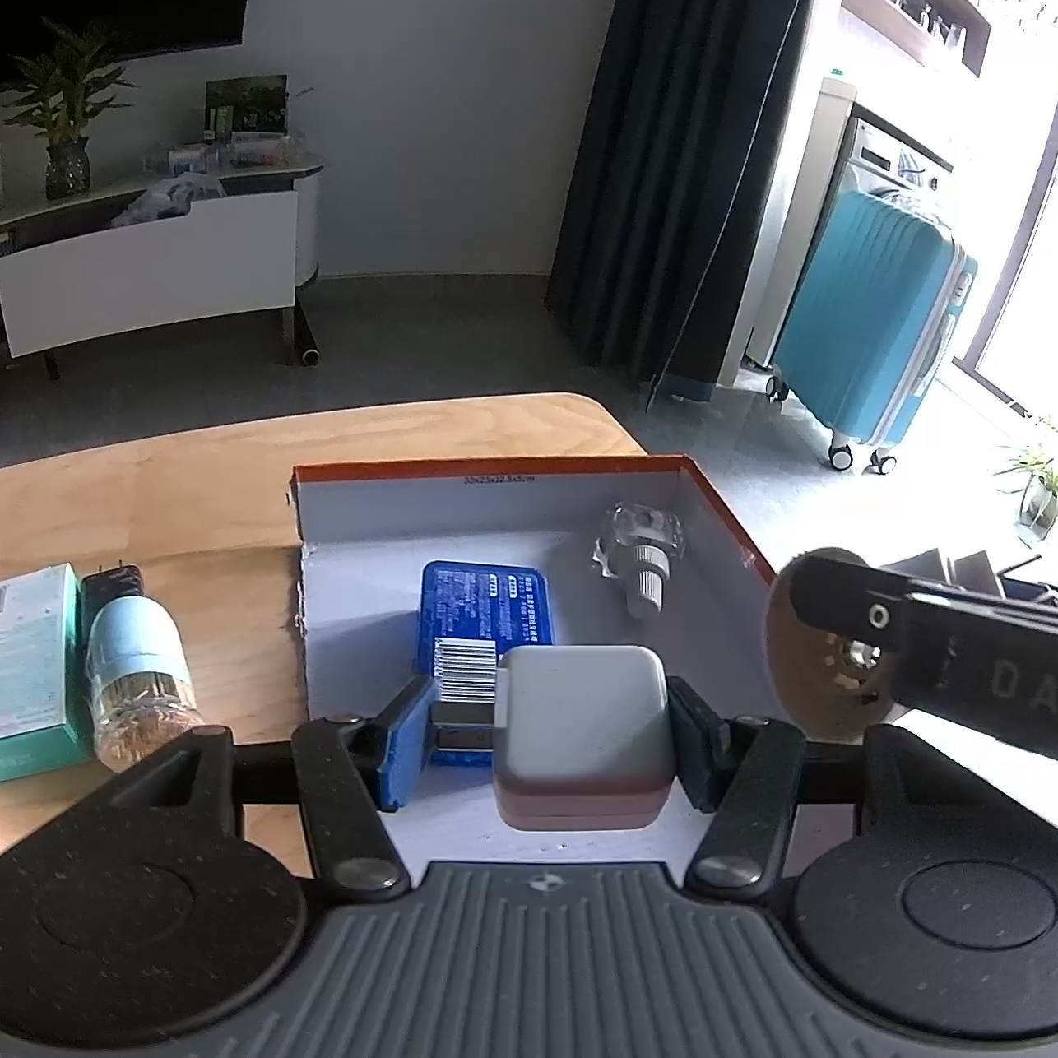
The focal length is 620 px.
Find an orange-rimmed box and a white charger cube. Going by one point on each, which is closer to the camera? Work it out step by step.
Orange-rimmed box: at (488, 468), depth ≈ 32.5 cm
White charger cube: at (583, 733), depth ≈ 12.5 cm
Depths: 12.5 < 32.5
Answer: white charger cube
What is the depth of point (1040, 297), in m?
1.752
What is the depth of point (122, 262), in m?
0.793
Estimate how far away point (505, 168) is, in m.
1.368
